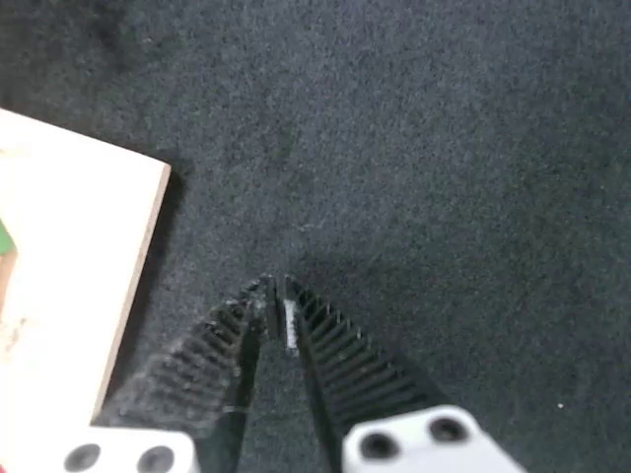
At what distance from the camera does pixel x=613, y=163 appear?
5.6 in

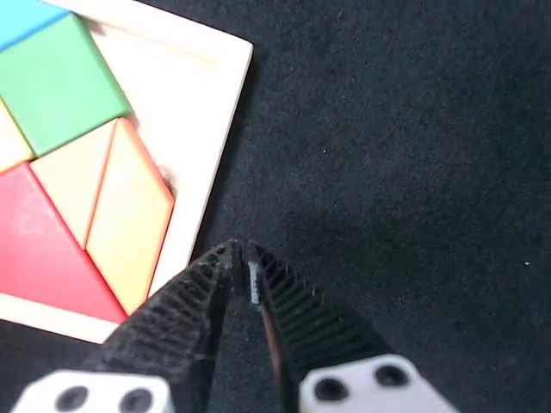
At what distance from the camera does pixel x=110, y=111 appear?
5.4 in

